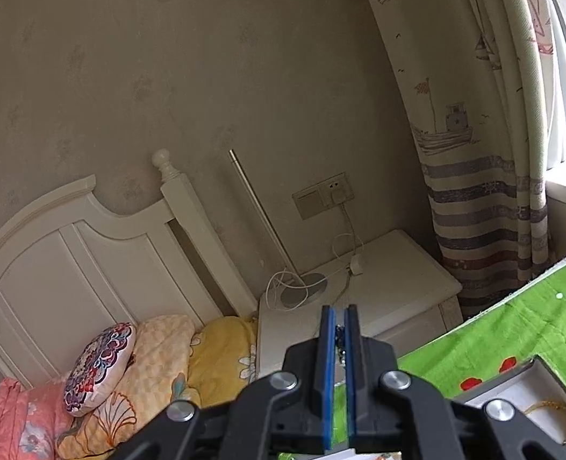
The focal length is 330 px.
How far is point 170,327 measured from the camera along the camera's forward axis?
3.264 feet

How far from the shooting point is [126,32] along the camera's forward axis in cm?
84.1

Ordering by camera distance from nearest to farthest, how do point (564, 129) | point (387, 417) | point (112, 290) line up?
point (387, 417) < point (564, 129) < point (112, 290)

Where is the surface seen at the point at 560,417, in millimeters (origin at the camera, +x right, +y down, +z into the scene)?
(257, 185, 194)

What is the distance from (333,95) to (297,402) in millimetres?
965

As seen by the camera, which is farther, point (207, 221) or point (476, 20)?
point (207, 221)

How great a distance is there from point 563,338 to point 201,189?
96.2 centimetres

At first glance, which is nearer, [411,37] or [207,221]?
[411,37]

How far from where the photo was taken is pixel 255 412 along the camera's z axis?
0.217ft

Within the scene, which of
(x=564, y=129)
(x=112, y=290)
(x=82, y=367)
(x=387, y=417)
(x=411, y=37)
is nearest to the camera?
(x=387, y=417)

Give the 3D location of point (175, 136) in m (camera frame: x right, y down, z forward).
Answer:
(-0.335, -0.280, 0.947)

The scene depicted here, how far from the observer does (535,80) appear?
1.126 feet

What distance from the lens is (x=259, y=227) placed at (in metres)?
1.036

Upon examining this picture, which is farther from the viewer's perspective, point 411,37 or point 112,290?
point 112,290

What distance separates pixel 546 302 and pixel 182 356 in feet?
2.985

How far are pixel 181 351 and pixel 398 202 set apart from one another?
2.705 feet

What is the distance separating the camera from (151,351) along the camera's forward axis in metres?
0.890

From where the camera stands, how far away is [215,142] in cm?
95.7

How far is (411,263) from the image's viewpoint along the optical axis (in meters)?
0.827

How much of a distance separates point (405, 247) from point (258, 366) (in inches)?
20.85

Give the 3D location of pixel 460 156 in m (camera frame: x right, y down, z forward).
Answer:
(0.392, -0.167, 0.650)

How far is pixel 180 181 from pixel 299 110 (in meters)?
0.405

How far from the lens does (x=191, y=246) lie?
3.370 feet
